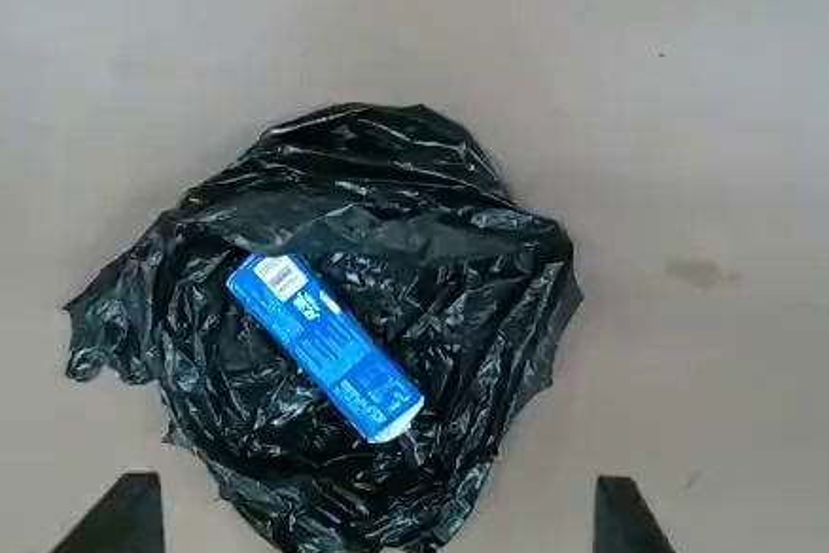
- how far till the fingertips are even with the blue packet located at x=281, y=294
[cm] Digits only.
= 39.9
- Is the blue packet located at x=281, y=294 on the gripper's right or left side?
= left
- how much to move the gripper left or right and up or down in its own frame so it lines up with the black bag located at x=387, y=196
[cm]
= 2.6 left; 3.8 up
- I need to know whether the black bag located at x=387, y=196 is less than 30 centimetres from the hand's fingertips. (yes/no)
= no
